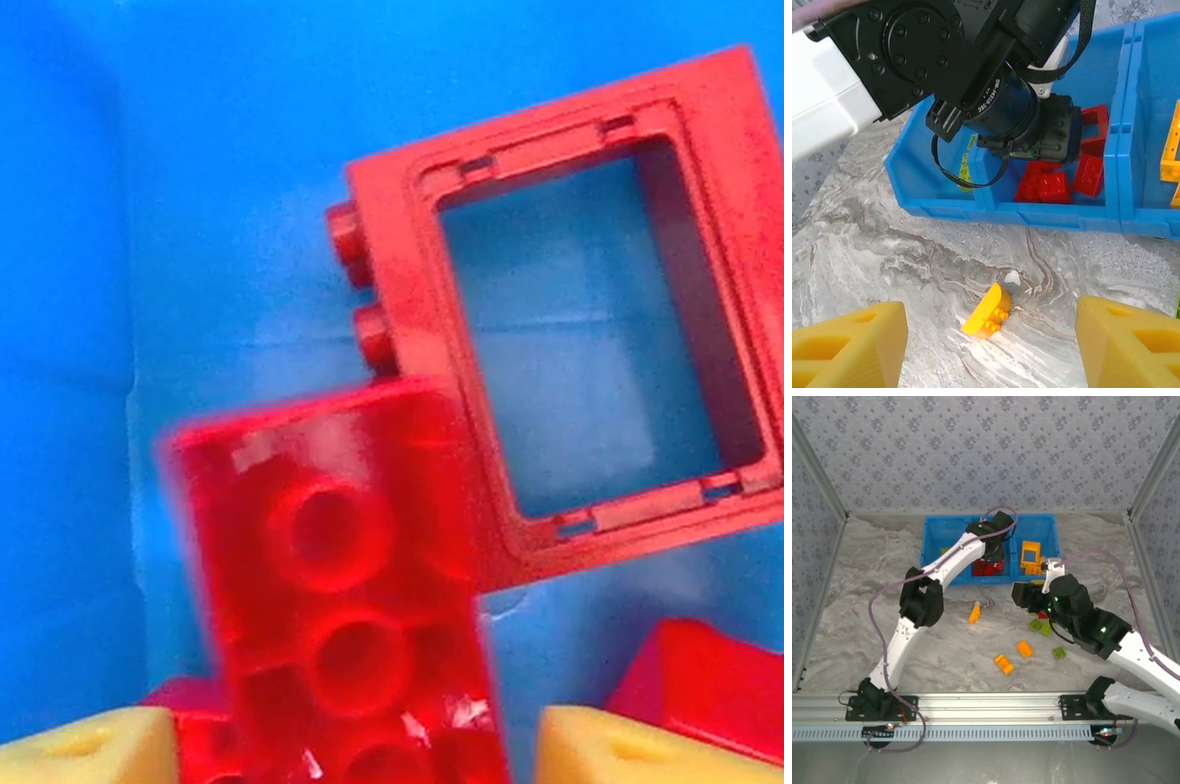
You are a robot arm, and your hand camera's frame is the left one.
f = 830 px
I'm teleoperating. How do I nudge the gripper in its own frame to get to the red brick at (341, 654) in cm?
0.1 centimeters left, 0.8 centimeters up and 0.7 centimeters forward.
